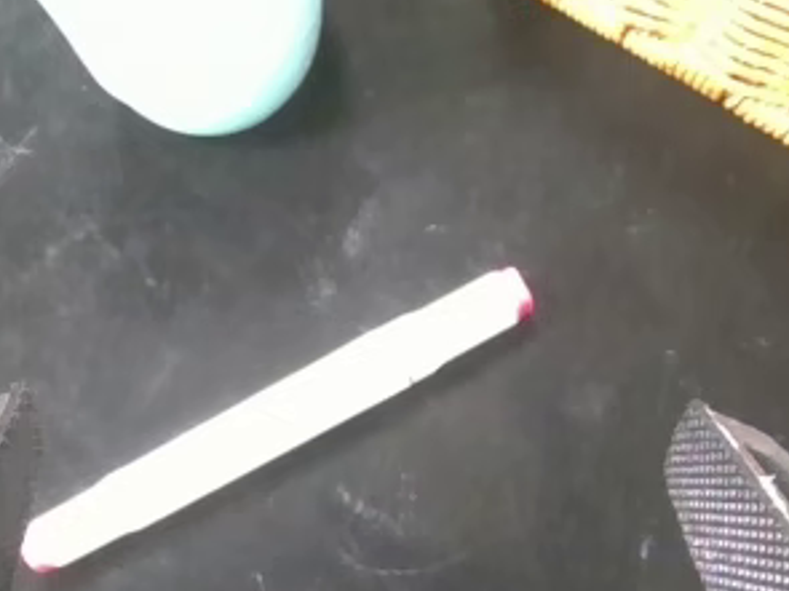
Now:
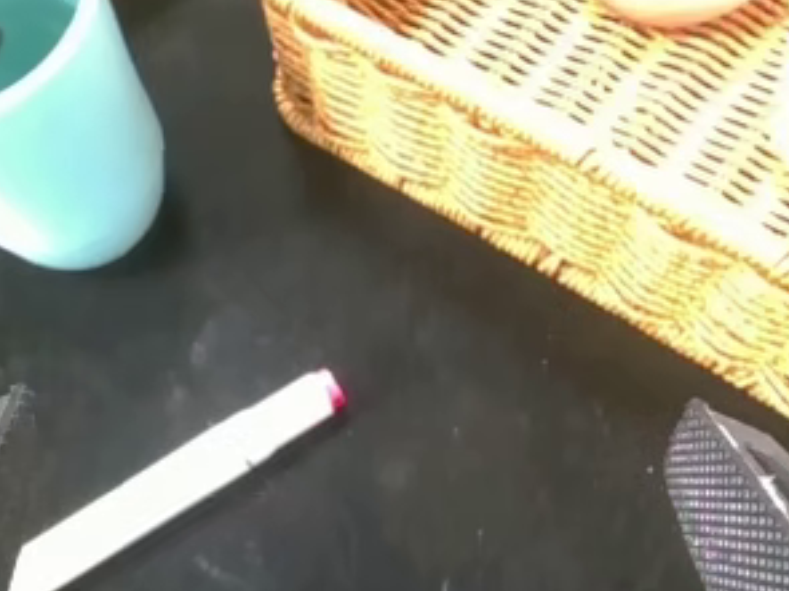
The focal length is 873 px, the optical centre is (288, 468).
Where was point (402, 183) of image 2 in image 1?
[626, 32]
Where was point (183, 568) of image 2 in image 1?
[321, 498]
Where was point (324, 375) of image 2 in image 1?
[510, 274]
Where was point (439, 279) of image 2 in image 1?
[664, 158]
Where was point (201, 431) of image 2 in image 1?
[351, 336]
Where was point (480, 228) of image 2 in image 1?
[725, 94]
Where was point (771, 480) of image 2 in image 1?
on the gripper
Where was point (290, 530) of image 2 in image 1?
[452, 463]
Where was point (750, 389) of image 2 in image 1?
out of view
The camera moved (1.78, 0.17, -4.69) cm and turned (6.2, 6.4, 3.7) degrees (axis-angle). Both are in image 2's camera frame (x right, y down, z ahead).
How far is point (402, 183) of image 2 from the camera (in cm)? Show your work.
Same point in image 1: (626, 32)
Lens distortion: small
With the camera's turn undone = (626, 32) rotated by (-6.2, -6.4, -3.7) degrees = (482, 141)
Shift in x = 482 - 402 = 80 px
Pixels from centre = 482 - 288 = 194 px
Depth = (focal length × move right - pixels from centre × move ahead) / shift = (873 × 1.78 - 194 × (-4.69)) / 80 = (1553.94 - (-909.86)) / 80 = 2463.8 / 80 = 30.8 cm
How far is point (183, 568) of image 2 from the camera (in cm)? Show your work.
Same point in image 1: (321, 498)
Lens distortion: small
With the camera's turn undone = (321, 498) rotated by (-6.2, -6.4, -3.7) degrees = (228, 594)
Shift in x = 228 - 183 = 45 px
Pixels from centre = 228 - 288 = -60 px
Depth = (focal length × move right - pixels from centre × move ahead) / shift = (873 × 1.78 - (-60) × (-4.69)) / 45 = (1553.94 - 281.4) / 45 = 1272.54 / 45 = 28.3 cm
